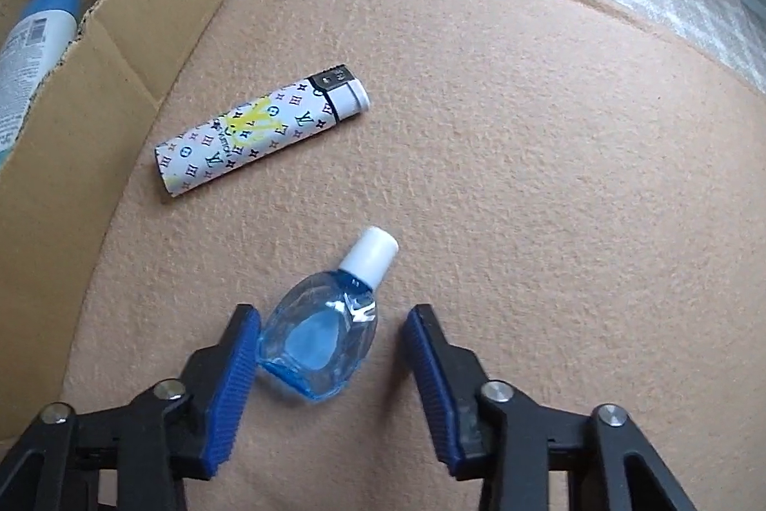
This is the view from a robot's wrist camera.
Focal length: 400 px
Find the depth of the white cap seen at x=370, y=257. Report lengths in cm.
approximately 12.1 cm
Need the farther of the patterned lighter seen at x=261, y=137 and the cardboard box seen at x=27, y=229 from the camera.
the patterned lighter
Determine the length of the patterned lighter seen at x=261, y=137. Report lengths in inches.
approximately 3.2 in
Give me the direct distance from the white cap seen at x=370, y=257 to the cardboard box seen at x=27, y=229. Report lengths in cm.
approximately 10.6 cm
